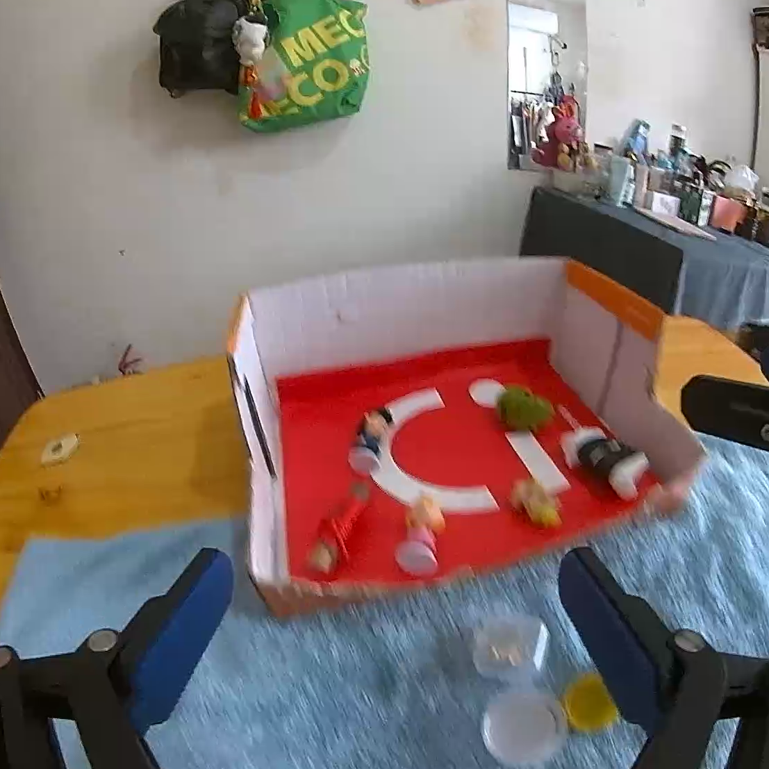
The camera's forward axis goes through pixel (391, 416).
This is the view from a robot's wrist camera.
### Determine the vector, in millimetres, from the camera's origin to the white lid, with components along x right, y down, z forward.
(63, 145, 166)

